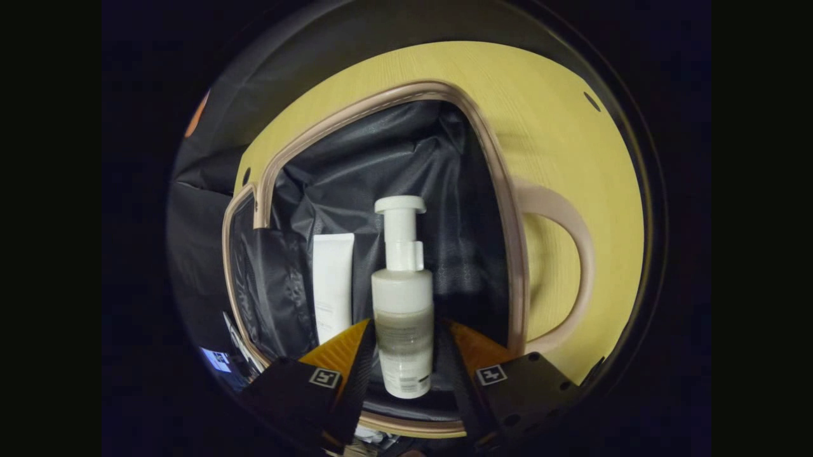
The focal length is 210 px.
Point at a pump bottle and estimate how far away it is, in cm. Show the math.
Location: (403, 317)
Opposite edges: (372, 299), (433, 295)
Size in the image = sqrt((433 - 372)**2 + (299 - 295)**2) = 61 px
Real size ~ 3.4 cm
Depth = focal length * real size / size in the image = 210 * 3.4 / 61 = 11.7 cm
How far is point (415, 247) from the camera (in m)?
0.11
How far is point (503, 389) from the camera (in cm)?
5.0
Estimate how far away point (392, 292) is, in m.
0.11
